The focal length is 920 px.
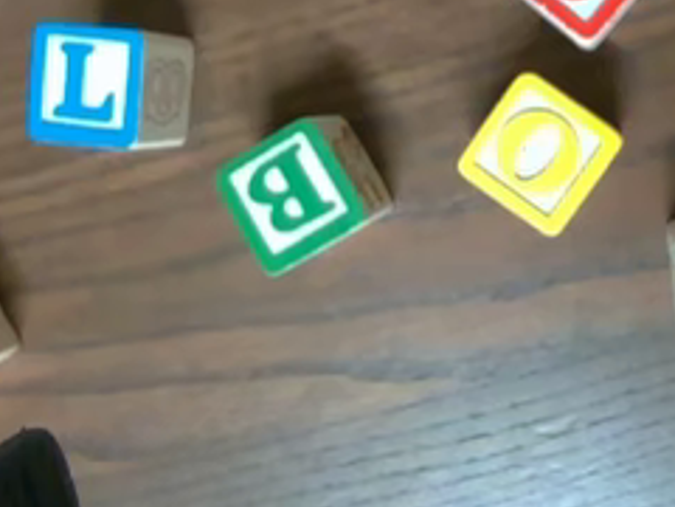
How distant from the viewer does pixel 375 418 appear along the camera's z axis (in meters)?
0.266

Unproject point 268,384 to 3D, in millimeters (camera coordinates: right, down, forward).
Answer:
(-18, 37, 273)

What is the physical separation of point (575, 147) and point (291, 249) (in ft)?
0.244

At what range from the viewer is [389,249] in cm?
25.8

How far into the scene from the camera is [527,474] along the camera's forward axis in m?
0.257

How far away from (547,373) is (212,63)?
0.128m

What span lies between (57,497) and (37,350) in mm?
197

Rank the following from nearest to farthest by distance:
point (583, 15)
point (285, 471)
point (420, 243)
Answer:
point (583, 15) < point (420, 243) < point (285, 471)

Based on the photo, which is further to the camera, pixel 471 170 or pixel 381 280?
pixel 381 280

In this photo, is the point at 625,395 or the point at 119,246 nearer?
the point at 625,395

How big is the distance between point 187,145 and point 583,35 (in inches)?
4.71

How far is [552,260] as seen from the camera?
24.6 centimetres

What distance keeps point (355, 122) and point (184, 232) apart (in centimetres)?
6.0

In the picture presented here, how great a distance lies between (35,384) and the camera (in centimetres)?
29.3

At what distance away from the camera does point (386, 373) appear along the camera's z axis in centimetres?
26.3

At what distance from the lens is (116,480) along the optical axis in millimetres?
291

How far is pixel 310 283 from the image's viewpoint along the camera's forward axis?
0.265 m

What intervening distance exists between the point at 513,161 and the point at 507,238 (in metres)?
0.038

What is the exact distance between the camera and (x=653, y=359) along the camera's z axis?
24.3 centimetres

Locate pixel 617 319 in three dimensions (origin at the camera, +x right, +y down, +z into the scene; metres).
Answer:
(0.076, 0.018, 0.244)

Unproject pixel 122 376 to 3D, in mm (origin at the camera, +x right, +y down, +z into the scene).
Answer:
(-61, 35, 285)

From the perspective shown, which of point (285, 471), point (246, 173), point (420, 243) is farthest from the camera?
point (285, 471)

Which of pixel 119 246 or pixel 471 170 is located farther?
pixel 119 246
